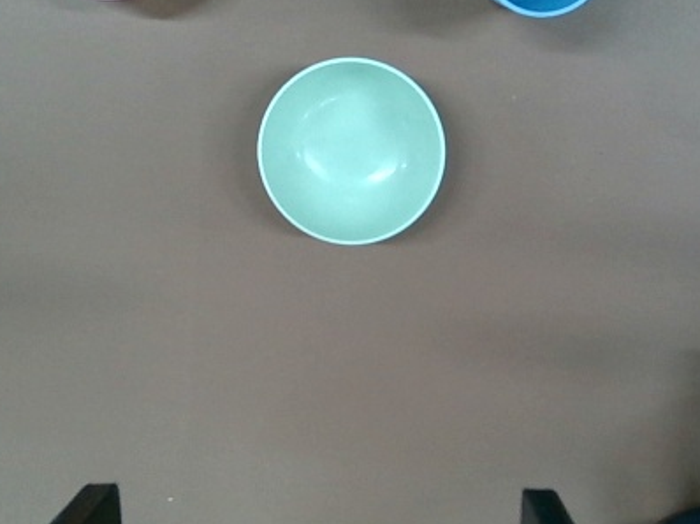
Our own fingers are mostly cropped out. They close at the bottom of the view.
### you're the gripper. is the green bowl located at (350, 134) less than 10 inches from your fingertips?
A: Yes B: No
B: No

